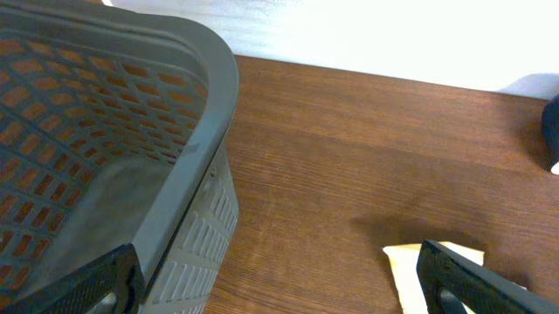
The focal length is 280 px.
What's the offset between my fingertips and the grey basket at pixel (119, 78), per axis of my own frame, in cm? No need to be exact. Format: JSON Use signs: + is right and down and forward.
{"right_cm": -16, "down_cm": -2, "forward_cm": 21}
